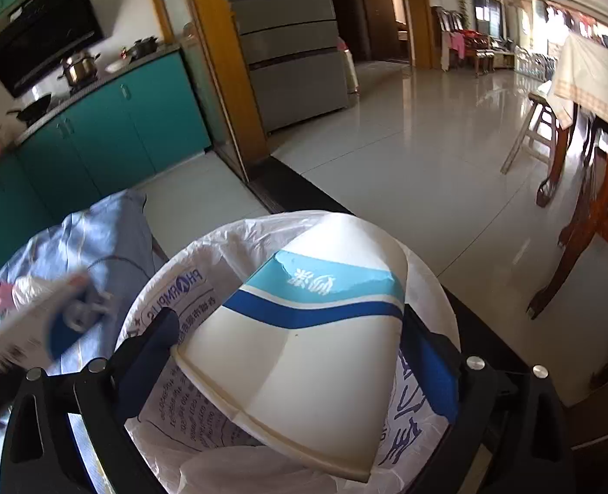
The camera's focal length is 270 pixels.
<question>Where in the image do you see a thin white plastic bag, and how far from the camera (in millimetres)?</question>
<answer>column 170, row 299, 248 millimeters</answer>
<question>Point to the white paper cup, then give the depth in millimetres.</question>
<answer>column 304, row 356, 79 millimeters</answer>
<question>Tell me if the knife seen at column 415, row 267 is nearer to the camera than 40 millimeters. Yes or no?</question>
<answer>I can't answer that: there isn't a knife in the photo.</answer>
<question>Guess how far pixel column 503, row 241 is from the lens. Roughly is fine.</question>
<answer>790 millimeters, roughly.</answer>
